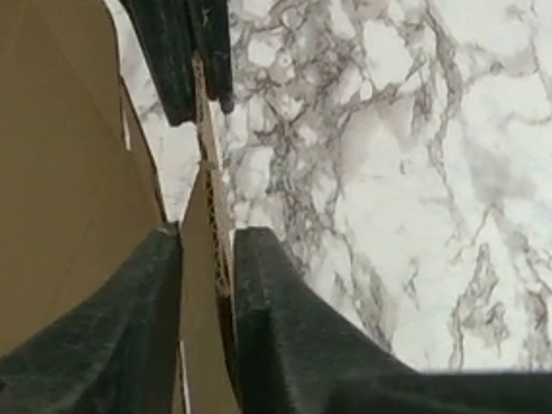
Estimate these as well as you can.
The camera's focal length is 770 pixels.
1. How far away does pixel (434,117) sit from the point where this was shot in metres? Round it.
about 0.57 metres
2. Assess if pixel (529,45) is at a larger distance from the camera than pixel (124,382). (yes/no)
yes
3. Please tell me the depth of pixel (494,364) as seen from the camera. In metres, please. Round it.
about 0.52 metres
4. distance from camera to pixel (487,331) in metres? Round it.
about 0.52 metres
